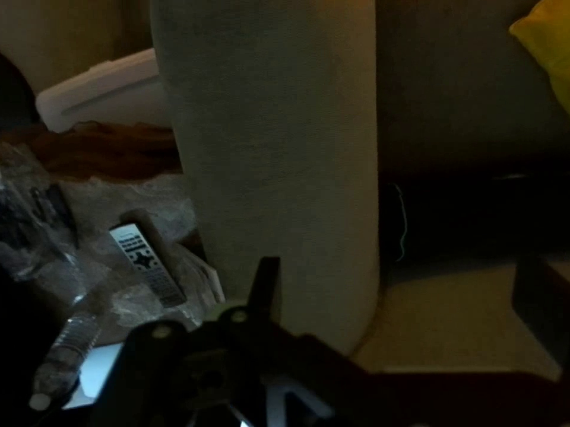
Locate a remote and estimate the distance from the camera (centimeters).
[148, 264], 81 cm
